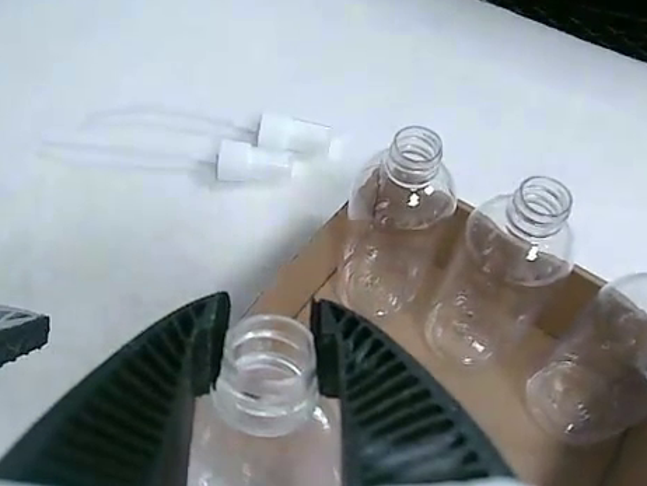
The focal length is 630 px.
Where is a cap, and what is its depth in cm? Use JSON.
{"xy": [241, 163], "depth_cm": 42.0}
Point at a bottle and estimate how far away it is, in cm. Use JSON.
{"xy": [639, 346], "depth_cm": 28.2}
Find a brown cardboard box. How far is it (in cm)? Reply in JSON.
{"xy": [611, 479], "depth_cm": 32.6}
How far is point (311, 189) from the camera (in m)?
0.423
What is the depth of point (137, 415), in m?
0.096
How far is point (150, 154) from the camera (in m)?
0.431
